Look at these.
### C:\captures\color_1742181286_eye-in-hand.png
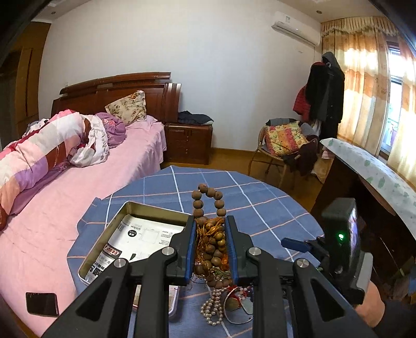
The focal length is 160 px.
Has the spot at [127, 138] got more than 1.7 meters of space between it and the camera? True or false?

false

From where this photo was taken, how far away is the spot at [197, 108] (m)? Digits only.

1.96

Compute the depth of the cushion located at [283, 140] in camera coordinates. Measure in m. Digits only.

1.41

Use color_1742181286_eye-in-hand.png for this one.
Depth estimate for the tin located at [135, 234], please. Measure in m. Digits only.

0.29

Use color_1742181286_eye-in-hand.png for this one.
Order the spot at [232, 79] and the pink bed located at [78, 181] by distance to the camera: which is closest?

pink bed located at [78, 181]

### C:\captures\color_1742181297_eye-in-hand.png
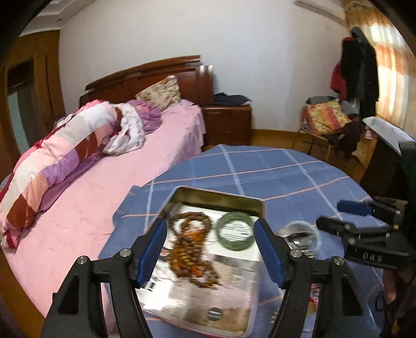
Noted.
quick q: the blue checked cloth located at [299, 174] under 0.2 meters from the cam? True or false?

false

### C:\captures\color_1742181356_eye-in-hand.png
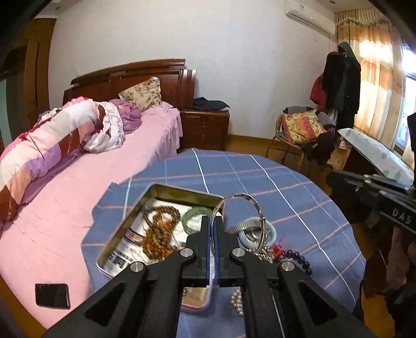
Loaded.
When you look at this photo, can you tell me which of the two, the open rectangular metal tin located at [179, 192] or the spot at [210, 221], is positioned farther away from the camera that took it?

open rectangular metal tin located at [179, 192]

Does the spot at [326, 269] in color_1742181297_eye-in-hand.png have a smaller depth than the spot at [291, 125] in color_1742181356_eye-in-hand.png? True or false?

true

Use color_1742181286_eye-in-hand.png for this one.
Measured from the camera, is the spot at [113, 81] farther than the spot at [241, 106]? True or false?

false

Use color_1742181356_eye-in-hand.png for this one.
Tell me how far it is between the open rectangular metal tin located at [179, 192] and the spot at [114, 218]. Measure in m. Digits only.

0.14

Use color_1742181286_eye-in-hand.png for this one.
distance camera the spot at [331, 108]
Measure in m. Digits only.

1.34

